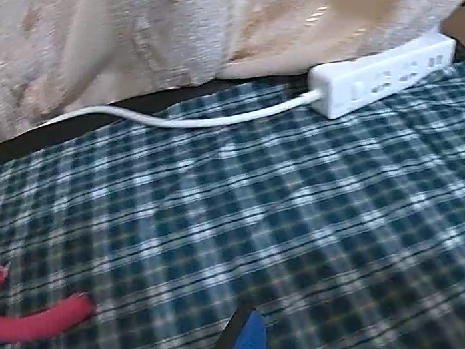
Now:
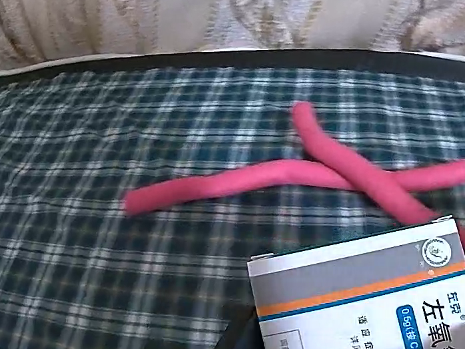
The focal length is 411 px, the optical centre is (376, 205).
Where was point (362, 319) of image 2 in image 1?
out of view
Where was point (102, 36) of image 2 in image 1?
out of view
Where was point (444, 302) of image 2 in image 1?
out of view
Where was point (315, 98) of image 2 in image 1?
out of view
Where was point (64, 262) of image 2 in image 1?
out of view
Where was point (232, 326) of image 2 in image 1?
on the gripper
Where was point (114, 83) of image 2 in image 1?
out of view
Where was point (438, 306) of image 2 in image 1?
out of view
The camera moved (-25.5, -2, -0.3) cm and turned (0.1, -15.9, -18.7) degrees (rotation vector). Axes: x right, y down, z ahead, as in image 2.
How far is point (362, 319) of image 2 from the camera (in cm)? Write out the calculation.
Same point in image 1: out of view, so can't triangulate
Estimated depth ≈ 10.9 cm
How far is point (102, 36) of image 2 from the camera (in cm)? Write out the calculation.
Same point in image 1: out of view, so can't triangulate
Estimated depth ≈ 33.7 cm
